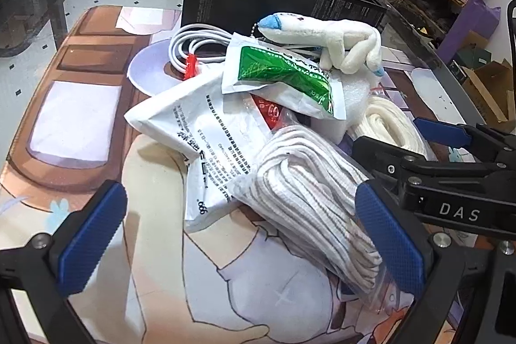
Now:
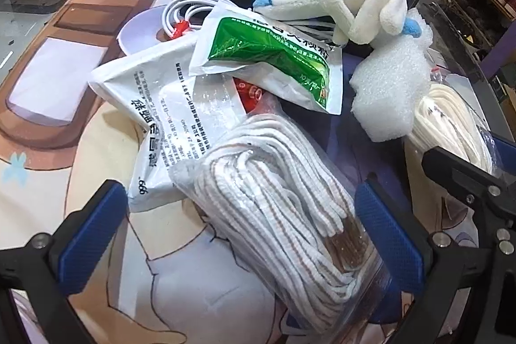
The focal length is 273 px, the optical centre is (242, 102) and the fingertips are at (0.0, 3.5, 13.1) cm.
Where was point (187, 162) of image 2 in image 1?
[235, 179]
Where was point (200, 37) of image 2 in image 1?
[226, 66]
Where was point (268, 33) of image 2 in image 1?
[281, 59]
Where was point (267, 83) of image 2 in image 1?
[283, 100]
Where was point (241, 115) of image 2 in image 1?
[267, 132]
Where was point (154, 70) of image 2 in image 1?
[190, 103]
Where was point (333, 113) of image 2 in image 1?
[340, 118]
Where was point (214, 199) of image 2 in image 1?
[269, 203]
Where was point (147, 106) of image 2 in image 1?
[188, 136]
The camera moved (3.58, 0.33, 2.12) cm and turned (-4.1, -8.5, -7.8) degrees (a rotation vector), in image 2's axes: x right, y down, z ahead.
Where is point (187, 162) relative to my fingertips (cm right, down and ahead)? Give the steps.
In image 1: (235, 179)
Lens distortion: small
Without the rotation = (235, 179) rotated by (4.1, 8.5, 7.8) degrees = (266, 160)
Parallax in x = 266 - 187 = 79 px
Pixels from centre = 266 - 242 = 24 px
Depth = (focal length * move right - pixels from centre * move ahead) / parallax = (273 * 3.58 - 24 * 2.12) / 79 = (977.34 - 50.88) / 79 = 926.46 / 79 = 11.7 cm
Right of the camera = (x - centre x) * depth / focal length = (187 - 242) * 11.7 / 273 = -2.4 cm
Down from the camera = (y - centre y) * depth / focal length = (162 - 102) * 11.7 / 273 = 2.6 cm
Offset = (right, down, depth) - fingertips = (-2.4, 2.6, 11.7) - (0.0, 3.5, 13.1) = (-2.4, -0.9, -1.4) cm
If I closed now, would that point be between the fingertips? maybe
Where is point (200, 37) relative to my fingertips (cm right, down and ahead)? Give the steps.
In image 1: (226, 66)
Lens distortion: small
Without the rotation = (226, 66) rotated by (4.1, 8.5, 7.8) degrees = (273, 47)
Parallax in x = 273 - 200 = 73 px
Pixels from centre = 273 - 242 = 31 px
Depth = (focal length * move right - pixels from centre * move ahead) / parallax = (273 * 3.58 - 31 * 2.12) / 73 = (977.34 - 65.72) / 73 = 911.62 / 73 = 12.5 cm
Right of the camera = (x - centre x) * depth / focal length = (200 - 242) * 12.5 / 273 = -1.9 cm
Down from the camera = (y - centre y) * depth / focal length = (37 - 102) * 12.5 / 273 = -3.0 cm
Offset = (right, down, depth) - fingertips = (-1.9, -3.0, 12.5) - (0.0, 3.5, 13.1) = (-1.9, -6.5, -0.6) cm
If I closed now, would that point be between the fingertips? no
